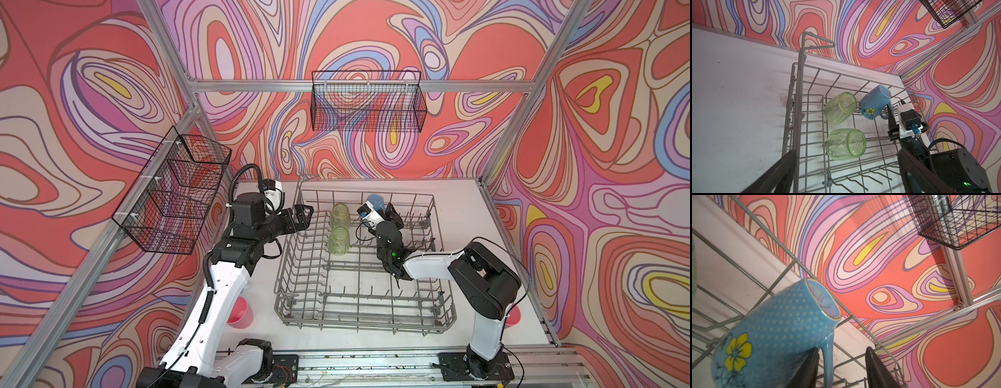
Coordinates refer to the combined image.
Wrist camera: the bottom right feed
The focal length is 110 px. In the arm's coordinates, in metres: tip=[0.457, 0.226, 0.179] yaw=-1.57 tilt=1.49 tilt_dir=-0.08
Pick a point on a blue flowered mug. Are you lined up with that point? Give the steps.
Blue flowered mug: at (779, 325)
Going straight down, the gripper lands at: (835, 354)
Error right in the picture: about -0.052 m
Error up in the picture: about 0.004 m
Picture right, in the arm's axes = (cos(yaw), sin(yaw)) = (cos(-1.57), sin(-1.57)) = (0.001, -1.000)
Picture up, in the arm's axes = (-sin(yaw), cos(yaw)) = (1.000, 0.001)
Move = error right * picture right + error up * picture up = -0.052 * (0.001, -1.000) + 0.004 * (1.000, 0.001) = (0.004, 0.052) m
Target = tip + move = (0.457, 0.226) + (0.004, 0.052) = (0.461, 0.278) m
Length of the move = sqrt(0.004^2 + 0.052^2) = 0.052 m
Lined up (within 0.02 m)? 0.052 >= 0.02, so no
